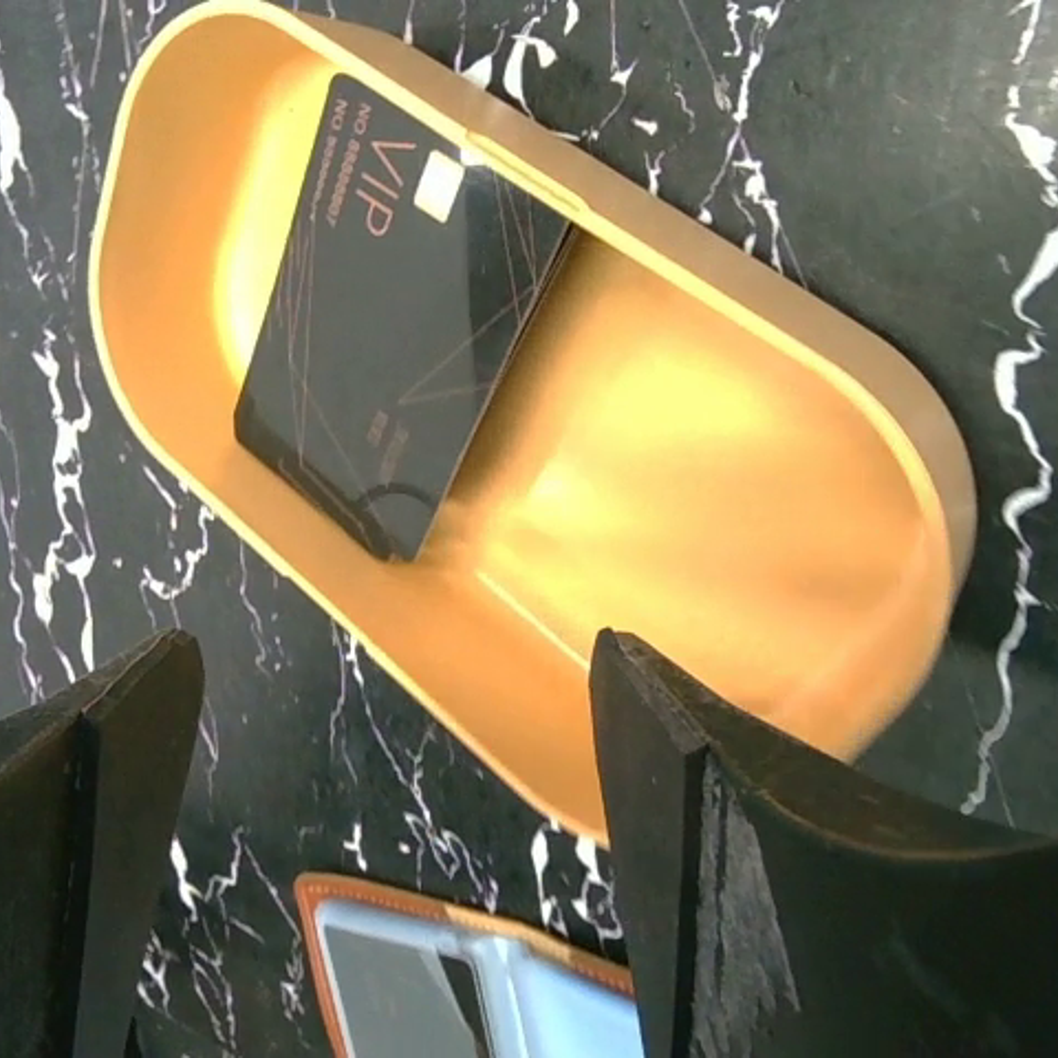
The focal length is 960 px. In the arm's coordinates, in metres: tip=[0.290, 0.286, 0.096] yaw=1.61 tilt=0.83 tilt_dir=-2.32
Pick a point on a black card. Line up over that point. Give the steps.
Black card: pixel (422, 252)
Where the gripper would land: (614, 532)
Gap right in the image ≈ -0.032 m
Gap up in the image ≈ 0.058 m
Image right, in the arm's axes = (cos(yaw), sin(yaw)) = (cos(1.61), sin(1.61)) = (-0.039, 0.999)
Image up, in the arm's axes = (-sin(yaw), cos(yaw)) = (-0.999, -0.039)
Move = gap right × image right + gap up × image up = -0.032 × (-0.039, 0.999) + 0.058 × (-0.999, -0.039) = (-0.057, -0.034) m
New position = tip + move = (0.290, 0.286) + (-0.057, -0.034) = (0.233, 0.252) m
Length of the move = √((-0.057)² + (-0.034)²) = 0.066 m
Already lined up (within 0.02 m)? 0.066 ≥ 0.02, so no
